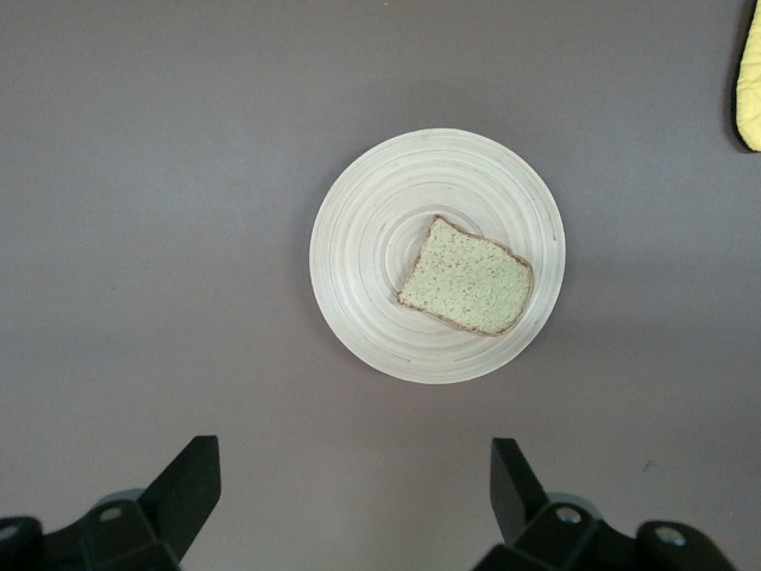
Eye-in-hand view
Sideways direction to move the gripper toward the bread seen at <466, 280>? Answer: right
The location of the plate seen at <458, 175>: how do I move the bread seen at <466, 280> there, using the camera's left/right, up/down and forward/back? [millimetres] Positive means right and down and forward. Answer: -11, -124, -9
